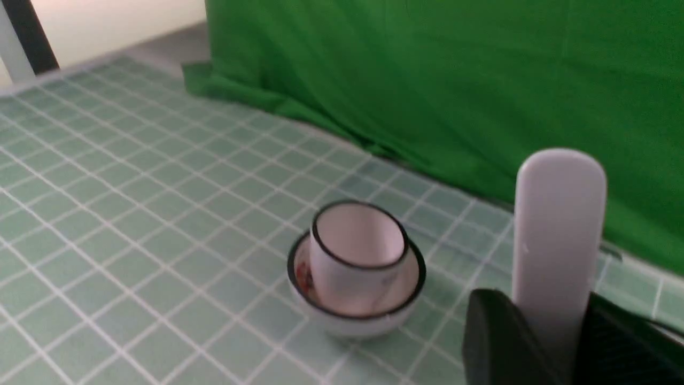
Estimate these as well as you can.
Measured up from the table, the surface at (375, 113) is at 43 millimeters.
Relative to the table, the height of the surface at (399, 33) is 149 millimeters.
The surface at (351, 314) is 42 millimeters above the table.
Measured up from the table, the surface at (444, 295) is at 0 millimeters.
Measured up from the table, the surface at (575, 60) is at 167 millimeters.
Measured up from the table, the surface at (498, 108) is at 101 millimeters.
